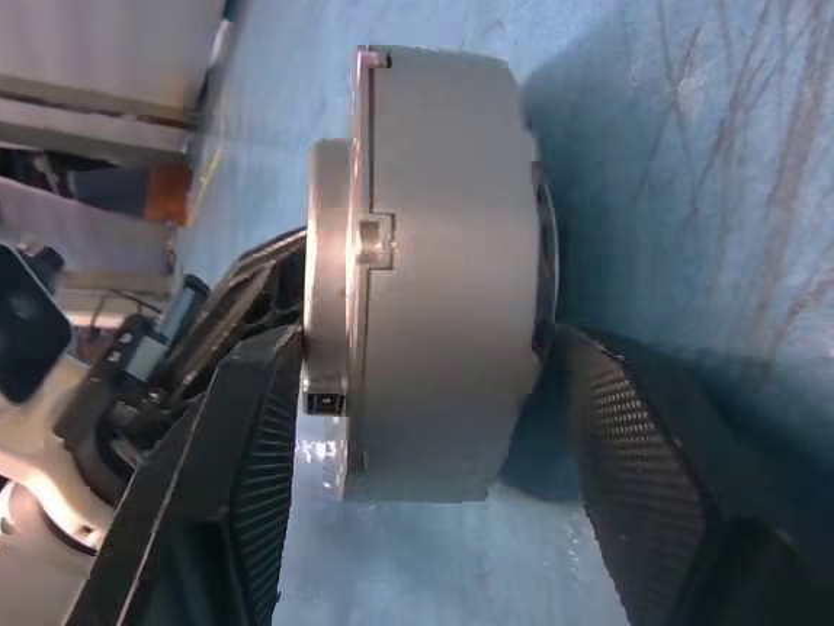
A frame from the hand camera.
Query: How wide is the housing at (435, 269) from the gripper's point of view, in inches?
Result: 1.6in or so.
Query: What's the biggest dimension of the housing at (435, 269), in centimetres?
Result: close to 8.4cm
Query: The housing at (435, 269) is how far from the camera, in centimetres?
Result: 8.7cm or so.
